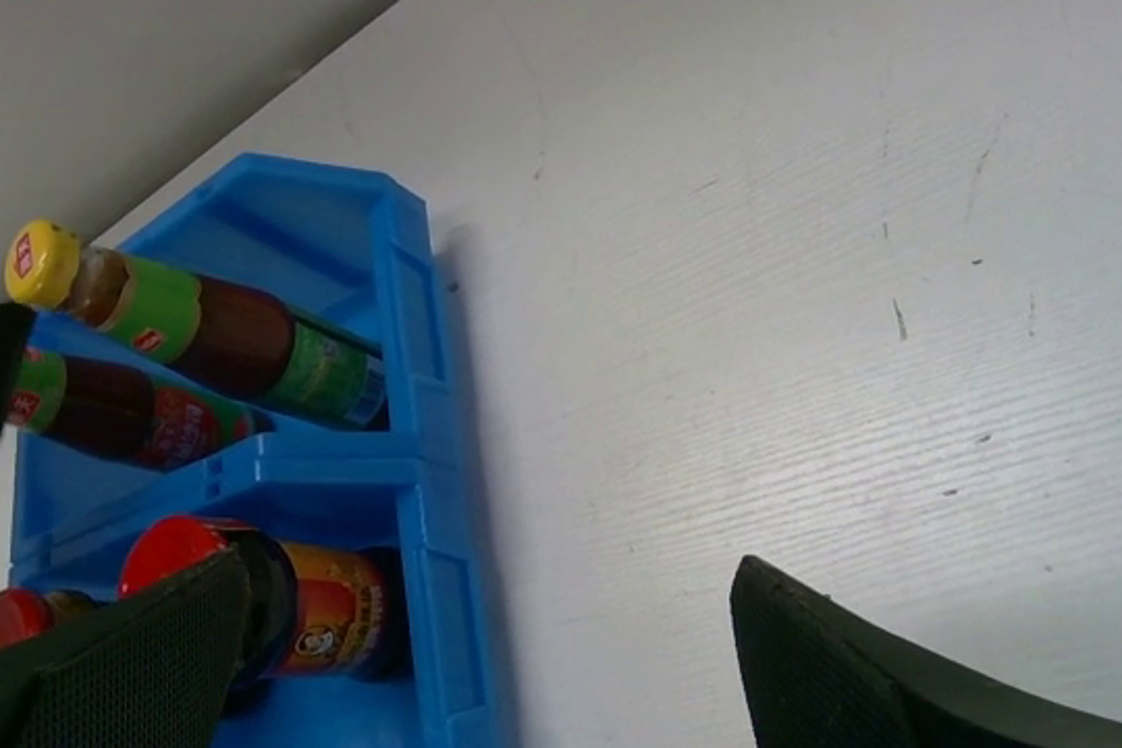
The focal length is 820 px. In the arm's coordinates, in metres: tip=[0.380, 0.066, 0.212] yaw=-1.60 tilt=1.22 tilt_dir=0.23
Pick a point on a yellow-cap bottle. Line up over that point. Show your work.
Yellow-cap bottle: at (44, 256)
Going straight down, the gripper lands at: (799, 636)
Gap right in the picture: about -0.203 m
Gap up in the picture: about 0.129 m
Picture right, in the arm's axes = (cos(yaw), sin(yaw)) = (cos(-1.60), sin(-1.60)) = (-0.029, -1.000)
Picture up, in the arm's axes = (-sin(yaw), cos(yaw)) = (1.000, -0.029)
Move = gap right * picture right + gap up * picture up = -0.203 * (-0.029, -1.000) + 0.129 * (1.000, -0.029) = (0.135, 0.199) m
New position = tip + move = (0.380, 0.066) + (0.135, 0.199) = (0.515, 0.265) m
Distance to move = sqrt(0.135^2 + 0.199^2) = 0.240 m
Already lined up (within 0.02 m)? 0.240 >= 0.02, so no
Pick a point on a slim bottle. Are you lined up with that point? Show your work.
Slim bottle: at (219, 333)
Going straight down, the gripper lands at: (799, 636)
Gap right in the picture: about -0.200 m
Gap up in the picture: about 0.125 m
Picture right, in the arm's axes = (cos(yaw), sin(yaw)) = (cos(-1.60), sin(-1.60)) = (-0.029, -1.000)
Picture up, in the arm's axes = (-sin(yaw), cos(yaw)) = (1.000, -0.029)
Move = gap right * picture right + gap up * picture up = -0.200 * (-0.029, -1.000) + 0.125 * (1.000, -0.029) = (0.131, 0.196) m
New position = tip + move = (0.380, 0.066) + (0.131, 0.196) = (0.511, 0.262) m
Distance to move = sqrt(0.131^2 + 0.196^2) = 0.236 m
Lined up (within 0.02 m)? 0.236 >= 0.02, so no
